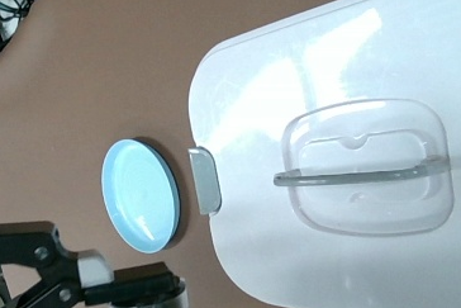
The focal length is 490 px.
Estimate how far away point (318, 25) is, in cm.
35.2
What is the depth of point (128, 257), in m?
0.859
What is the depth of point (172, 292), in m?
0.196
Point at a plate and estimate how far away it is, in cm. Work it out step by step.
Pixel: (138, 185)
Edges: (123, 141), (159, 250)
Apparent size = √((159 - 123)² + (250 - 141)²) = 115 px
True size ≈ 18.0 cm
Depth = focal length × true size / apparent size = 490 × 18.0 / 115 = 76.7 cm
